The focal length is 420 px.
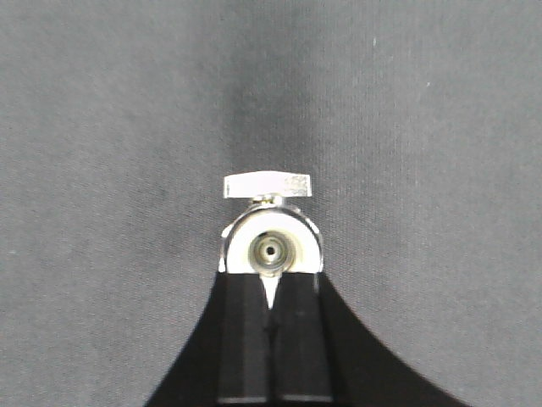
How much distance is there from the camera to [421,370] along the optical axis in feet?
0.927

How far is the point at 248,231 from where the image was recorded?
0.113 meters

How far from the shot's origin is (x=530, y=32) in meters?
0.304

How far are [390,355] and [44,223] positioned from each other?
0.254 m

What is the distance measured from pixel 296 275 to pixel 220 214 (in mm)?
176

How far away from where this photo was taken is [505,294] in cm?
29.2

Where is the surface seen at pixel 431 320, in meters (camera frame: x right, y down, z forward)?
(0.109, 0.088, 0.285)

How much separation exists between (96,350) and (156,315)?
0.138 feet

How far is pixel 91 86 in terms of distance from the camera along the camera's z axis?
0.278 m

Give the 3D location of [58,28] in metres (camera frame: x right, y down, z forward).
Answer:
(-0.140, -0.107, 0.279)

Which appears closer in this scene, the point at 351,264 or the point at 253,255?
the point at 253,255

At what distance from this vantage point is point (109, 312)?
0.268 m

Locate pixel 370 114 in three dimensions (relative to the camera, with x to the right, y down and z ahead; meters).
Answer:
(0.069, -0.053, 0.291)

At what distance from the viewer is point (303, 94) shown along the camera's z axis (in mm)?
286

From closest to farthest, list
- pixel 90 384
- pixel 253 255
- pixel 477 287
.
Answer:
pixel 253 255, pixel 90 384, pixel 477 287

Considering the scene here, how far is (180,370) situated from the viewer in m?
0.076

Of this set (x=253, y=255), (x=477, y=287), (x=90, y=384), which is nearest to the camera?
(x=253, y=255)

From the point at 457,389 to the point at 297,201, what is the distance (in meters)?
0.166

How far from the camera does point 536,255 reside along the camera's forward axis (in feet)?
0.969

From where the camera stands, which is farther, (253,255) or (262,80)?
(262,80)

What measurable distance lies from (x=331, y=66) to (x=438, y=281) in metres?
0.164

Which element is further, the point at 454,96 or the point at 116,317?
the point at 454,96

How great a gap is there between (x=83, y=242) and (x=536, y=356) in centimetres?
31.5
